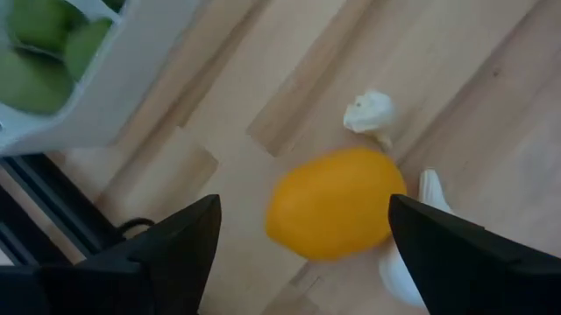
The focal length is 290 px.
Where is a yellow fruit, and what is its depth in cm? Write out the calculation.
Location: (328, 222)
Endpoints: (268, 233), (403, 180)
Apparent size = sqrt((403 - 268)^2 + (233 - 180)^2) = 145 px
Actual size: about 8.0 cm
Depth = focal length * actual size / apparent size = 290 * 8.0 / 145 = 16.0 cm
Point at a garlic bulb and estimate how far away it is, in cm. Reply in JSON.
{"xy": [369, 118], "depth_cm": 16.1}
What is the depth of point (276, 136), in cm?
20.1
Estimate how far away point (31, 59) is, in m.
0.199
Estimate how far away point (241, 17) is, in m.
0.205
